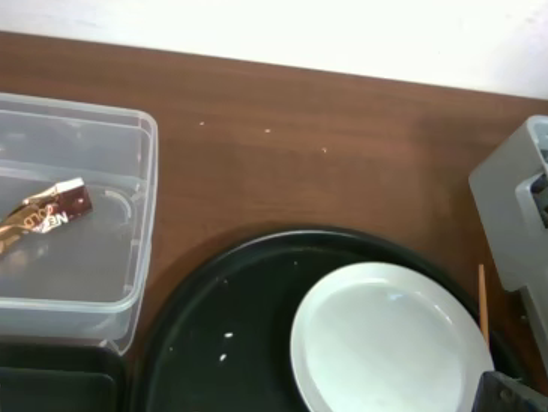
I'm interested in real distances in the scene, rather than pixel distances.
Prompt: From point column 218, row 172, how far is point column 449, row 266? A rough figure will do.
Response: About 27 centimetres, straight-line.

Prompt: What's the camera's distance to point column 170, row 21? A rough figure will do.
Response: Somewhere near 60 centimetres.

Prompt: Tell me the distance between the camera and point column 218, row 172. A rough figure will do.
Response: Maybe 54 centimetres.

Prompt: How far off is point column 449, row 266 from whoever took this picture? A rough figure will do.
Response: That's 54 centimetres.

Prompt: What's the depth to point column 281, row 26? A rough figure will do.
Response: 61 centimetres, roughly.

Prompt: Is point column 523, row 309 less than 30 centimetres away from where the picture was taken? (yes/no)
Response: no

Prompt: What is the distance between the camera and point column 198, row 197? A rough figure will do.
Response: The camera is 51 centimetres from point column 198, row 197.

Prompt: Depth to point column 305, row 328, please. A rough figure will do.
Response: Roughly 44 centimetres from the viewpoint.

